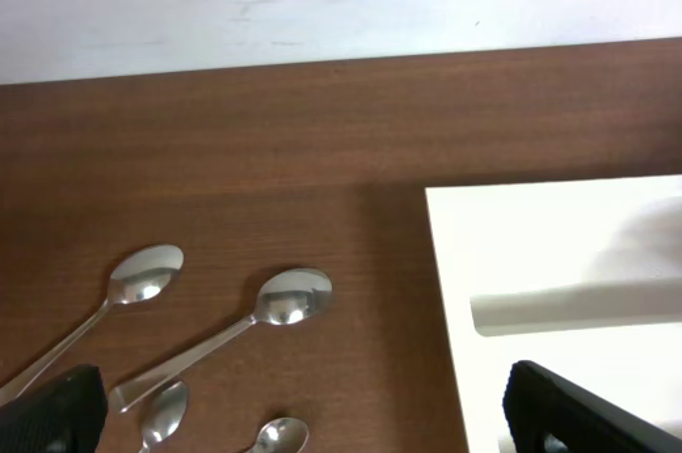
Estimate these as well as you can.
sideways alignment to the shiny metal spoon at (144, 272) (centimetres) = left by 13.1
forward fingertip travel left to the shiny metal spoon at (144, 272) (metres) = 0.224
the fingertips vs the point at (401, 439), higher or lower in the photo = higher
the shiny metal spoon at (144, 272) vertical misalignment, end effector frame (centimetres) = down by 10.5
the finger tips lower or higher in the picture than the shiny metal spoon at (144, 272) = lower
